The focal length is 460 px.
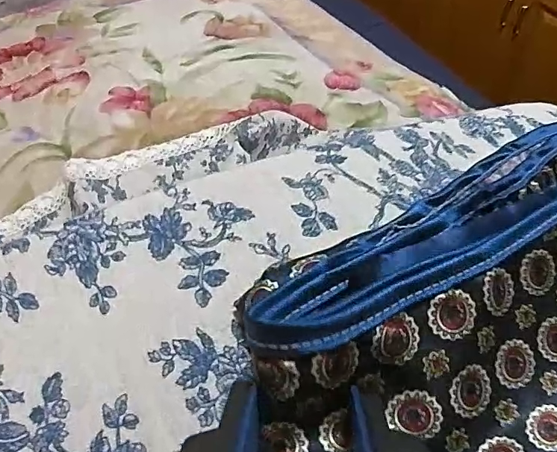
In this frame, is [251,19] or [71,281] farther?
[251,19]

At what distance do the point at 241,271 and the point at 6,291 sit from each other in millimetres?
93

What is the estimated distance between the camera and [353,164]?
0.715 feet

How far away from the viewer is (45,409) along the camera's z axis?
0.125 metres

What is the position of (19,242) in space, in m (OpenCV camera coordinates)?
(-0.107, 0.004, 0.168)

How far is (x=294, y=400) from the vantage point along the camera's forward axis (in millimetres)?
115

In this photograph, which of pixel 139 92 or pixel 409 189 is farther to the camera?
pixel 139 92

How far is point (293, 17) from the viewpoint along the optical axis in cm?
101.5

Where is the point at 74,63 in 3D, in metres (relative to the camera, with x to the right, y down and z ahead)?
(-0.404, -0.331, 0.809)

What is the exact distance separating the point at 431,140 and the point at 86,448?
22.1 centimetres

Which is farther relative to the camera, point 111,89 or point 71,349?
point 111,89

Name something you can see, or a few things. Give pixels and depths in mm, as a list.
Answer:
- wooden cabinet (521, 1): 1125 mm
- blue-and-white floral quilt (13, 351): 137 mm
- floral bedspread (103, 83): 757 mm

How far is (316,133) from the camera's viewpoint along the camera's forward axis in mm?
662

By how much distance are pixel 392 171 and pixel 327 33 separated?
0.860 m

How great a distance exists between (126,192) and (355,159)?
0.392 metres

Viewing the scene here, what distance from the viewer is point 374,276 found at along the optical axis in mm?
124

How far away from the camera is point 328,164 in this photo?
0.216 m

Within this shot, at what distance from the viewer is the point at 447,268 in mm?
126
